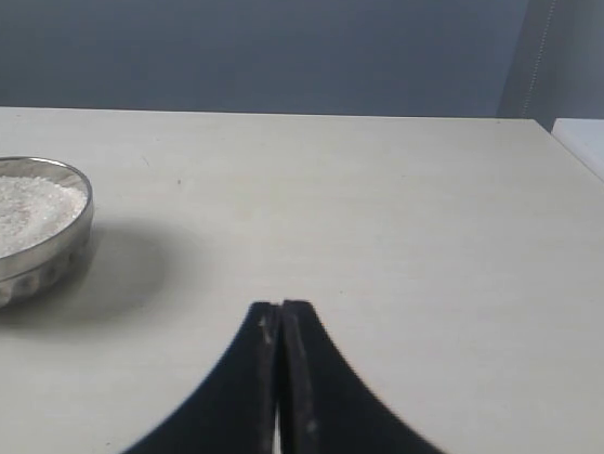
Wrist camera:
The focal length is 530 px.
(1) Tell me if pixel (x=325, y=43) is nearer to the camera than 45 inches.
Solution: yes
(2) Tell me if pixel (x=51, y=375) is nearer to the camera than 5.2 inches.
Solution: no
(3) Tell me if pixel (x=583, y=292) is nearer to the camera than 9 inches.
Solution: no
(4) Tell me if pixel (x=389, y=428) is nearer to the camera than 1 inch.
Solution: no
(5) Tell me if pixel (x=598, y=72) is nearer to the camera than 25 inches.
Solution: no
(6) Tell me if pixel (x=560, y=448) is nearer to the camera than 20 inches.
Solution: yes
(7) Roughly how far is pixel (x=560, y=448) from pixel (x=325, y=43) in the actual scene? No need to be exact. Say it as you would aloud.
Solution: twenty-nine inches
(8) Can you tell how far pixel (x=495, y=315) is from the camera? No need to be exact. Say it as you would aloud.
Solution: sixteen inches
